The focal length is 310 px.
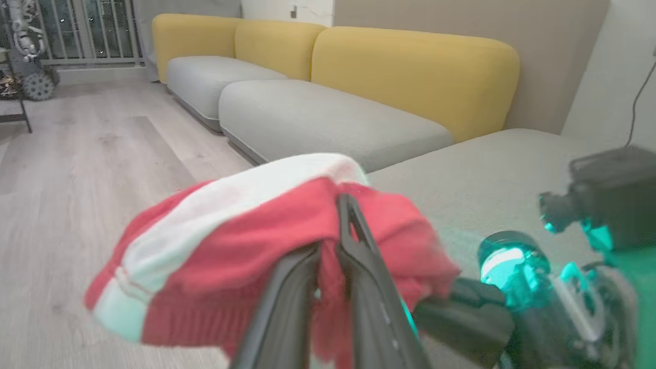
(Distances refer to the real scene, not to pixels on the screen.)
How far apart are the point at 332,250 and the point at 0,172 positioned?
191.9 centimetres

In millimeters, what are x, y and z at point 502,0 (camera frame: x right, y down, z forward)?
(770, -814, 1251)

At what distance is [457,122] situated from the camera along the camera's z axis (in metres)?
1.240

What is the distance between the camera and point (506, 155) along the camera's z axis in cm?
86.5

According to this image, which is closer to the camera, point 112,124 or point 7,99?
point 112,124

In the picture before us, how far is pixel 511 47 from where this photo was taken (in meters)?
1.264

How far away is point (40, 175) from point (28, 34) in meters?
1.806

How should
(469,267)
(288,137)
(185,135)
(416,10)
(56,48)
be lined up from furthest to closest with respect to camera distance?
(56,48) → (185,135) → (416,10) → (288,137) → (469,267)

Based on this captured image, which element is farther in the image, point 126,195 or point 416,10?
point 416,10

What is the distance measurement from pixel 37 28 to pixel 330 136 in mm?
2881

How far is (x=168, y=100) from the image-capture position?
2.556m

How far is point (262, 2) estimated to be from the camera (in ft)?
9.556

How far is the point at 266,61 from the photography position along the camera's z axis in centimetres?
238.0

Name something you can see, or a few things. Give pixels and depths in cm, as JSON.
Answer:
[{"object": "yellow-backed sofa", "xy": [414, 70], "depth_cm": 136.1}]

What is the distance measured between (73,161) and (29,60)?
161.6 cm

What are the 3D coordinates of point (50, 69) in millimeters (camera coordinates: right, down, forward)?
(-2423, -1002, 2574)

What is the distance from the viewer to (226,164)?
5.051 feet

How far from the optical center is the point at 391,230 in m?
0.108
